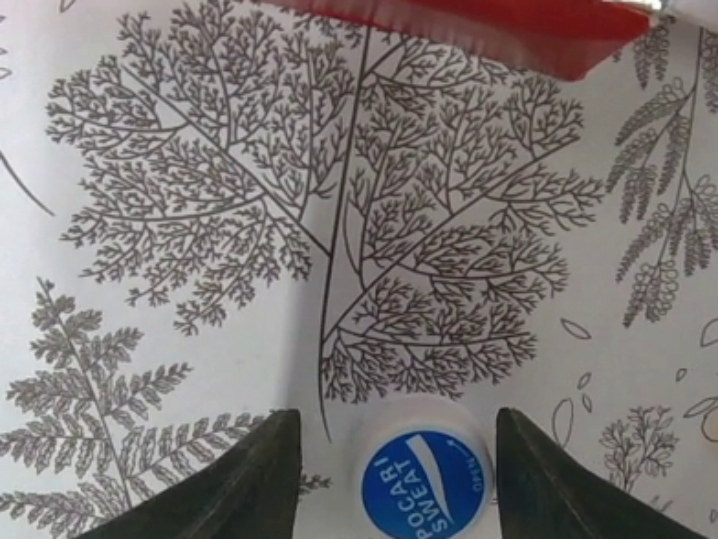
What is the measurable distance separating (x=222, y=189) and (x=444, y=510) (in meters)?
0.078

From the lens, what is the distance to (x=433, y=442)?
141 millimetres

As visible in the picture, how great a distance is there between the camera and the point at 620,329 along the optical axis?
0.150 metres

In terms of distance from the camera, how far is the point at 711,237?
14.7 cm

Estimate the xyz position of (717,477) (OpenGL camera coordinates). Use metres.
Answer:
(0.082, -0.047, -0.155)

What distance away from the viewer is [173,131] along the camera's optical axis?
0.143 metres

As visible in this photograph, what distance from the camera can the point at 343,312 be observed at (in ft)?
0.488

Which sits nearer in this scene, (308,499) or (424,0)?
(424,0)

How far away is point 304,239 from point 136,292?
36 mm

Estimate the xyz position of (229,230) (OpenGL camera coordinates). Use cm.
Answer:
(-2.5, 0.8, -14.6)

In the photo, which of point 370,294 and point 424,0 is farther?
point 370,294

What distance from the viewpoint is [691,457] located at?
0.154 metres

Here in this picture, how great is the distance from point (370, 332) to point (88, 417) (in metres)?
0.061

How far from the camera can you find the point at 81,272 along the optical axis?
0.147 meters

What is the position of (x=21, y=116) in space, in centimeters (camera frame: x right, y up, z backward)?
(-6.4, 2.9, -14.3)

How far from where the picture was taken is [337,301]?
148 millimetres

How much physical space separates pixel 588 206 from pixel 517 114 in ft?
0.078

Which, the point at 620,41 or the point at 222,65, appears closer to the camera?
the point at 620,41

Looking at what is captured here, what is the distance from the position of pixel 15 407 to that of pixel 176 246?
0.048 meters

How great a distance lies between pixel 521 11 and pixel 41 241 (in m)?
0.099

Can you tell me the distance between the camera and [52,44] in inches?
5.55
